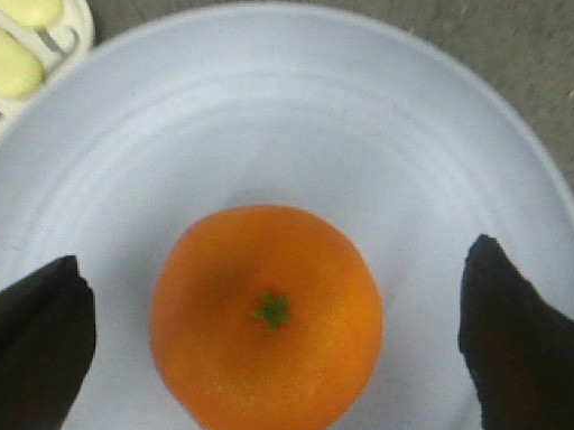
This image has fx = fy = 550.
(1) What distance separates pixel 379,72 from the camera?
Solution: Approximately 21.9 cm.
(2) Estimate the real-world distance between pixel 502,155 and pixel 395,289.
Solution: About 6.5 cm.
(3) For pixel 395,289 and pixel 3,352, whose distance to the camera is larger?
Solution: Pixel 395,289 is the more distant one.
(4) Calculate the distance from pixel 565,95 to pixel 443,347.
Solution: It's about 12.2 cm.
